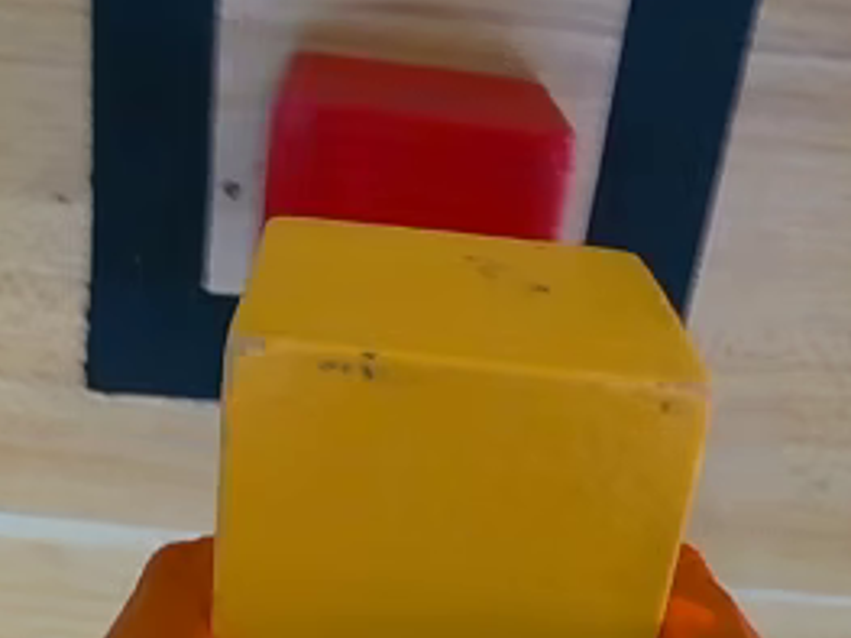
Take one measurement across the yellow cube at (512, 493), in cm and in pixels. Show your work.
True size ≈ 4.3 cm
Opposite edges: (220, 467), (688, 510)
Apparent size = √((688 - 220)² + (510 - 467)²) = 470 px
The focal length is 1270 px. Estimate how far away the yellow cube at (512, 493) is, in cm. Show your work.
Depth = focal length · true size / apparent size = 1270 · 4.3 / 470 = 11.6 cm
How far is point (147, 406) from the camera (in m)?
0.226
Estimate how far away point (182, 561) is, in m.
0.136
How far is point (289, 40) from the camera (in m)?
0.196
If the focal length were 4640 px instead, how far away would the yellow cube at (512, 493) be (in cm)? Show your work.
Depth = focal length · true size / apparent size = 4640 · 4.3 / 470 = 42.5 cm
